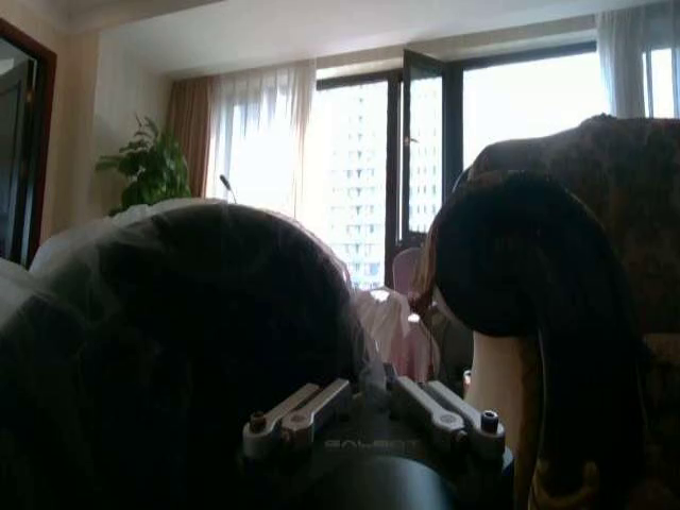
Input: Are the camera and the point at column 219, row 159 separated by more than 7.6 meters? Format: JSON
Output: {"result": false}
